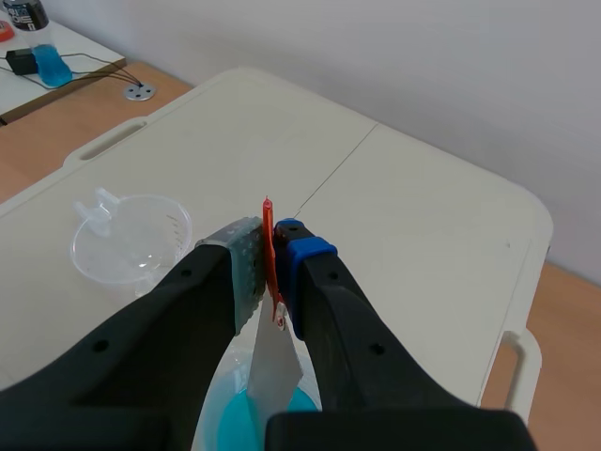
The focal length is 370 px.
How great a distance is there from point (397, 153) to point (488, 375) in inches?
11.97

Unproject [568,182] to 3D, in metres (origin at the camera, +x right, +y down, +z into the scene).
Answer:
(0.434, -0.067, 0.600)

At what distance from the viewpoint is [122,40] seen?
0.981m

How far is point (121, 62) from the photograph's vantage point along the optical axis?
98.3cm

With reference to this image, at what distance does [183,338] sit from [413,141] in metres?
0.521

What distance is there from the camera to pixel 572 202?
61.8 centimetres

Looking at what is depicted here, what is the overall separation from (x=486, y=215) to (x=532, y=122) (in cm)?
22.0

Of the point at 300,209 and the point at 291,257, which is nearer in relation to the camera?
the point at 291,257

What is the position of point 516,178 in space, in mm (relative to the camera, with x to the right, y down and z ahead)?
(372, -79, 646)

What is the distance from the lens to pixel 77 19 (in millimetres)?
1025

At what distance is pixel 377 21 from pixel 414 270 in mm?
425

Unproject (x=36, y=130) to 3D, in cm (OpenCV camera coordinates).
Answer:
(-59.7, -20.7, 80.2)

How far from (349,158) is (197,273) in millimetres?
438

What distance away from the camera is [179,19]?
821mm

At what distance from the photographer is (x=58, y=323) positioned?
0.337 meters

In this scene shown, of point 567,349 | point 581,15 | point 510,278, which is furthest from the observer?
point 567,349

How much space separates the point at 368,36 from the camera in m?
0.618

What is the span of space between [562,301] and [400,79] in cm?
50.3

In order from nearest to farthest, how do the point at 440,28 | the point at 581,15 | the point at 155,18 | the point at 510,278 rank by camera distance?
the point at 510,278 < the point at 581,15 < the point at 440,28 < the point at 155,18

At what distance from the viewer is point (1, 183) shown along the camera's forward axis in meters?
0.705

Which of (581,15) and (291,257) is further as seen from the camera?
(581,15)

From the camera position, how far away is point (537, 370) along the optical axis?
361 mm
